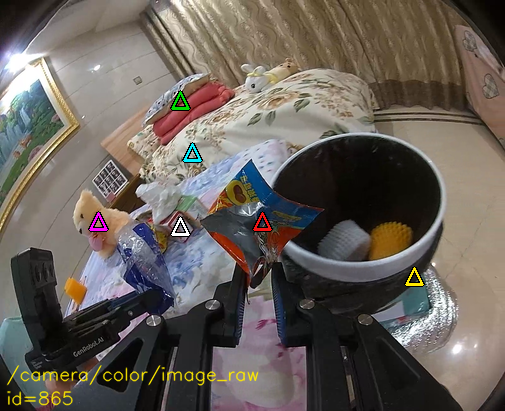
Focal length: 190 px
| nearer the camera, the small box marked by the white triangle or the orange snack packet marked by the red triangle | The orange snack packet |
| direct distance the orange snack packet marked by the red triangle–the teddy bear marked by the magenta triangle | 52.2cm |
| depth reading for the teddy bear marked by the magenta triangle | 39.6cm |
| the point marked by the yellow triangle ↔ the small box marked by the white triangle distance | 31.7cm |
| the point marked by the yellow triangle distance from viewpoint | 12.4cm |
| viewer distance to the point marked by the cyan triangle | 95.4cm |
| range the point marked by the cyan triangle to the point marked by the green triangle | 47.5cm |
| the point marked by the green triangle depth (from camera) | 104.4cm |
